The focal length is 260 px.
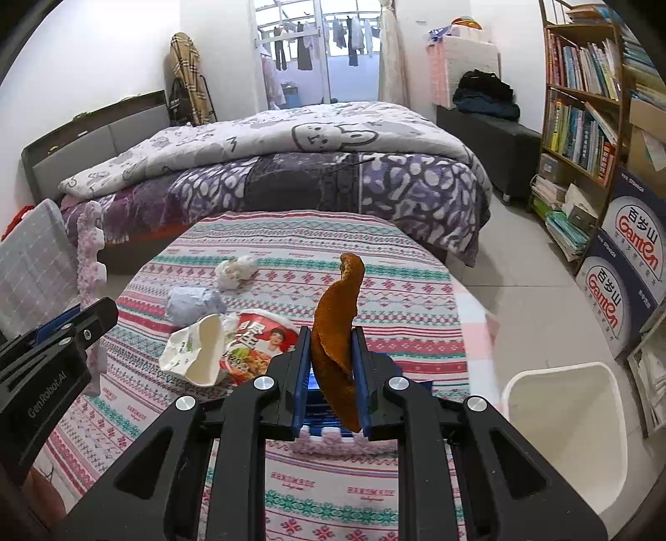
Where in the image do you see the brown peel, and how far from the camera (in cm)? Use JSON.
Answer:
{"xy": [339, 329], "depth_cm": 11.1}

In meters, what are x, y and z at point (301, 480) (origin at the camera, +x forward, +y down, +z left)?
(0.173, 0.188, 0.029)

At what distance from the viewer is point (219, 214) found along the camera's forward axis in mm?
571

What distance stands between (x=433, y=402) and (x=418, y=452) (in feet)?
0.07

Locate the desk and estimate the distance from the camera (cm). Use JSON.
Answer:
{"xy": [396, 291], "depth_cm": 33.9}

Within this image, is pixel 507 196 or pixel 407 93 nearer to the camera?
pixel 507 196

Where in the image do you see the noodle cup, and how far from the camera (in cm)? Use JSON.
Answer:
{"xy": [258, 343], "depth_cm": 23.8}

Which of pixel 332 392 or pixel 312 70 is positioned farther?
pixel 312 70

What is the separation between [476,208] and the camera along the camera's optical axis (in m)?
0.51

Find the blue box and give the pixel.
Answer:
(312,381)

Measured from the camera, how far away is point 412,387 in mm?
72

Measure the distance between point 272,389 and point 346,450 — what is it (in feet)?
0.56

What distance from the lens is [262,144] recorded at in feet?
1.93

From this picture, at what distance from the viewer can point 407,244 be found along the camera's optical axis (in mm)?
426

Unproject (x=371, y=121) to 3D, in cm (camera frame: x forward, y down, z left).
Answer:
(62.6, -42.3, -10.8)

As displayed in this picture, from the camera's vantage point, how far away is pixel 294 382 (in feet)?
0.26

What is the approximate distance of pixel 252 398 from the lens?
0.222 ft

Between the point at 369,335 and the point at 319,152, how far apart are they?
0.45m

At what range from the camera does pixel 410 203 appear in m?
0.50

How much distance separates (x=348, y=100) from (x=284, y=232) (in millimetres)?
2341

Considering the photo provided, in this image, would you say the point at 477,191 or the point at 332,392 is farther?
the point at 477,191
